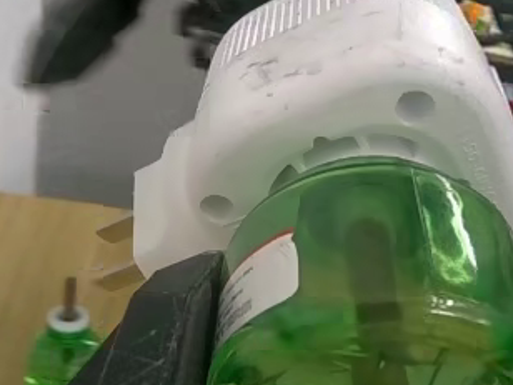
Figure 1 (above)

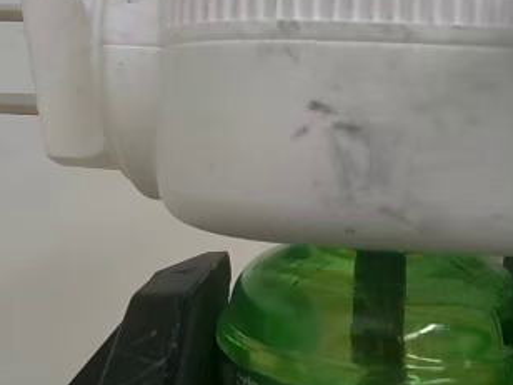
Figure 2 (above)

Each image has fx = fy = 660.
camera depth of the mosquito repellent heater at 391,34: 5.6 centimeters.
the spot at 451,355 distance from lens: 6.8 centimeters.
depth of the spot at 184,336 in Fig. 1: 7.2 centimeters.
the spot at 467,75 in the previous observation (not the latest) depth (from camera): 9.0 centimeters.
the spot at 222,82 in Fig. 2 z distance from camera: 6.3 centimeters.
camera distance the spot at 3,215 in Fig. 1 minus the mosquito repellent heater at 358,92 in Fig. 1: 47.5 centimeters.
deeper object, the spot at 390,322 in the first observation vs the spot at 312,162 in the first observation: The spot at 312,162 in the first observation.
